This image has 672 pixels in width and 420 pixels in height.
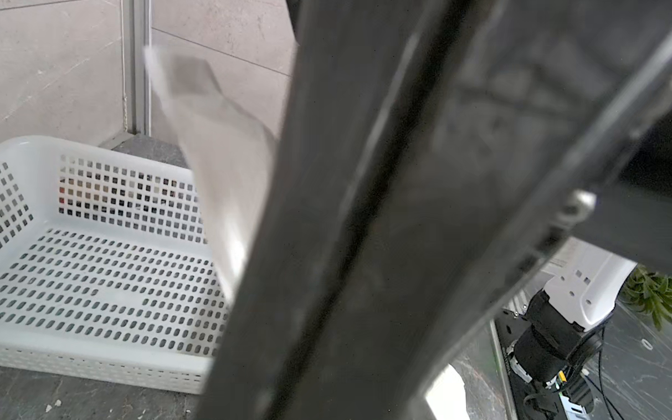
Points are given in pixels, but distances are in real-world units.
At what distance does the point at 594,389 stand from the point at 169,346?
59.9 cm

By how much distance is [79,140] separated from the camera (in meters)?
0.68

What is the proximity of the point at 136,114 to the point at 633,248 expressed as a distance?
865 millimetres

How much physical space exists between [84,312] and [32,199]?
0.17 meters

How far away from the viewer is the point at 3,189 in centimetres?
46.5

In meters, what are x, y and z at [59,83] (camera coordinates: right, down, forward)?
(-0.433, -0.185, 0.602)

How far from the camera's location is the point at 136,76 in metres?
0.74

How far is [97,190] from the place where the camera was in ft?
1.66

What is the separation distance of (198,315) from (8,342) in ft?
0.63

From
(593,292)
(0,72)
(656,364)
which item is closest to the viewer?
(593,292)

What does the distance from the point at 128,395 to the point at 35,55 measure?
1.530 feet

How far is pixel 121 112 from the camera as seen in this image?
2.521 feet

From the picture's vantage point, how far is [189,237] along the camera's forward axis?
0.54m

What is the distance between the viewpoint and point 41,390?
371mm

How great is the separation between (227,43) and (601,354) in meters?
0.84

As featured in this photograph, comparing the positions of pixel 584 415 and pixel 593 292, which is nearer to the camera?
pixel 593 292

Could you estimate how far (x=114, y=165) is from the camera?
497mm

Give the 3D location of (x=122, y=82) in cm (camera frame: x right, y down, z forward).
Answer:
(-41.3, -23.2, 74.0)

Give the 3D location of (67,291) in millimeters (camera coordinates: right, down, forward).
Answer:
(-312, 88, 451)

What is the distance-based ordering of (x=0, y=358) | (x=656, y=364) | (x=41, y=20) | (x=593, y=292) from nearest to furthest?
(x=0, y=358)
(x=593, y=292)
(x=41, y=20)
(x=656, y=364)

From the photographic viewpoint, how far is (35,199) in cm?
50.0

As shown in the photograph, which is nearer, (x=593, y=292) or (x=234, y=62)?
(x=593, y=292)

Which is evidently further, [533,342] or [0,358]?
[533,342]
